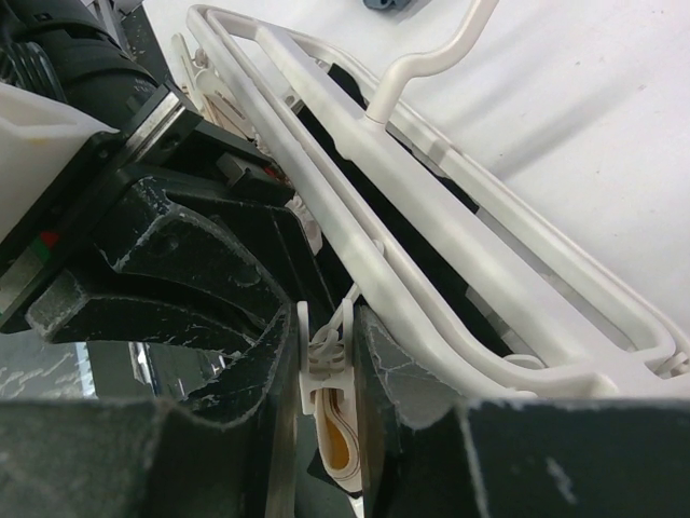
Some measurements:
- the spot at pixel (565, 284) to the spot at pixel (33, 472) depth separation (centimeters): 23.3
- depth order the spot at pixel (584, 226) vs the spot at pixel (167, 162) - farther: spot at pixel (584, 226)
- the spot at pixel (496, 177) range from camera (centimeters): 29.6
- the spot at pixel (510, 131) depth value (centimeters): 31.4
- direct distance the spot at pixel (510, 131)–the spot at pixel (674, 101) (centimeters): 9.2
